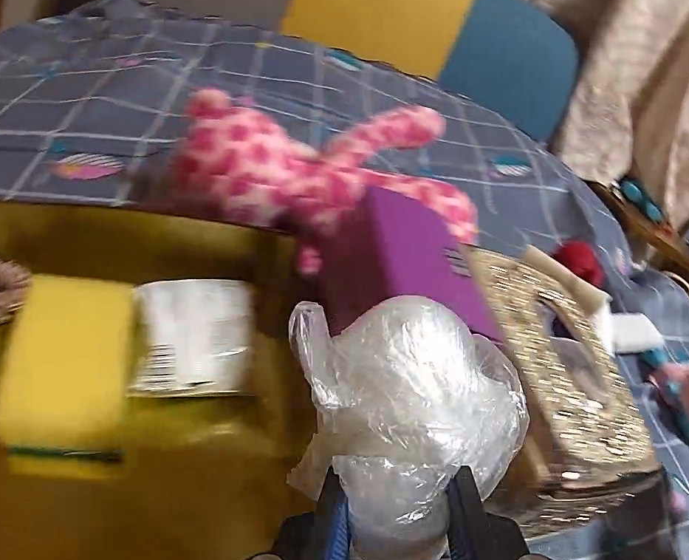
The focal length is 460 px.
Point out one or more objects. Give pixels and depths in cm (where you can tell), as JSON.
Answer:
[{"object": "crumpled clear plastic bag", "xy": [416, 403]}, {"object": "pink spotted plush", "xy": [306, 174], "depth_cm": 31.8}, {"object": "yellow sponge", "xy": [62, 352], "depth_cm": 20.3}]

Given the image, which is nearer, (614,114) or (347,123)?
(347,123)

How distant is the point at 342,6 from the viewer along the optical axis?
2.898 ft

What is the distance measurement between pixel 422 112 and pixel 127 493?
1.085 ft

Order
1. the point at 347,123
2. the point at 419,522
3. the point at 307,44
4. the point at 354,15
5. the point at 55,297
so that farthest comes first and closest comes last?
the point at 354,15 → the point at 307,44 → the point at 347,123 → the point at 55,297 → the point at 419,522

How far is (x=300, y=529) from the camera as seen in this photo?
0.277 ft

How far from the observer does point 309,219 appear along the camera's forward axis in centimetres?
31.6

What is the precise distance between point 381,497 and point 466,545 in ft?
0.107

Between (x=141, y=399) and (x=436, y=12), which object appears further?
(x=436, y=12)

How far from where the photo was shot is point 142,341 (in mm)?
235

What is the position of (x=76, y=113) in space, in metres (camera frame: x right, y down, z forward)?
(-0.307, -0.201, 0.430)

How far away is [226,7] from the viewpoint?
0.843m

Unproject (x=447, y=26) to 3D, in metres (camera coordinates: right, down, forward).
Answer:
(0.220, -0.611, 0.937)

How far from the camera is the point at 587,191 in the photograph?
0.889 m

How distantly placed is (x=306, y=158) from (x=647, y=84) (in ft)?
4.387

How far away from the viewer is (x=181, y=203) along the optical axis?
0.310 m

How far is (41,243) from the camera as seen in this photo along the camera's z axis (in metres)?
0.263

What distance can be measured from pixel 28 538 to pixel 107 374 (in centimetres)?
9.5
